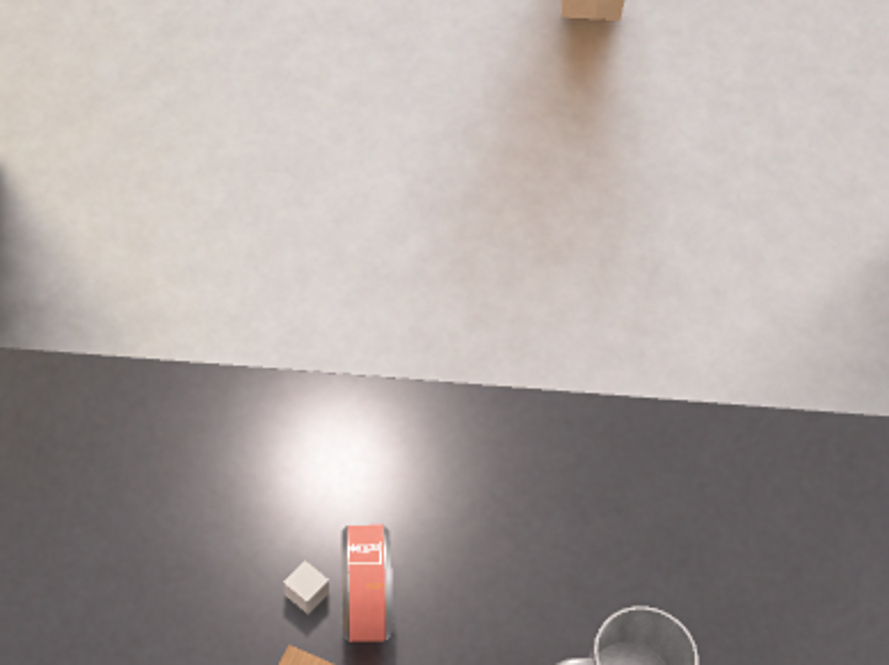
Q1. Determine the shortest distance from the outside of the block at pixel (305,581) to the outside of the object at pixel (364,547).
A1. 0.4 in

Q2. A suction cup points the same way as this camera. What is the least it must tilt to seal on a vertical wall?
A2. 54°

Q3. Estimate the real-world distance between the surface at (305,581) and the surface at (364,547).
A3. 2.9 in

